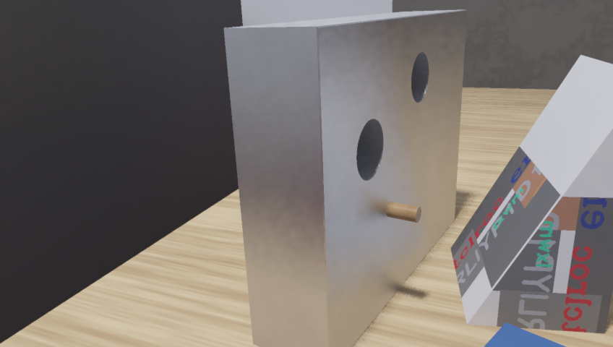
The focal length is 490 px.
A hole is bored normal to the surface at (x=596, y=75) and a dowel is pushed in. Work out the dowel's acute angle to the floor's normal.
63 deg
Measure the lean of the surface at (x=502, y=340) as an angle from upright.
90 deg
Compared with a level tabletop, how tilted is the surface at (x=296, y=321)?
90 deg
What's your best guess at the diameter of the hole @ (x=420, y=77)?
3 centimetres
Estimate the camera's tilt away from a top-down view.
71 deg
